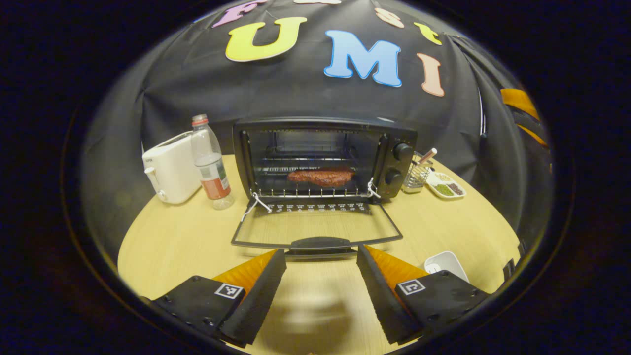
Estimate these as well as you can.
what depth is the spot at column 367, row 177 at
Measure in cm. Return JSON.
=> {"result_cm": 32.2}
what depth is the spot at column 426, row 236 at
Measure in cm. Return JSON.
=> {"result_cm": 24.6}
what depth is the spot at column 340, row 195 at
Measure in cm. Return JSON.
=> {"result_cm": 32.8}
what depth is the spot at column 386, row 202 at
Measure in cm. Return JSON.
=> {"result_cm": 35.1}
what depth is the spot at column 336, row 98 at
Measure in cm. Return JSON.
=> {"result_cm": 53.1}
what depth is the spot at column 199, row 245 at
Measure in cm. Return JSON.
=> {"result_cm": 22.3}
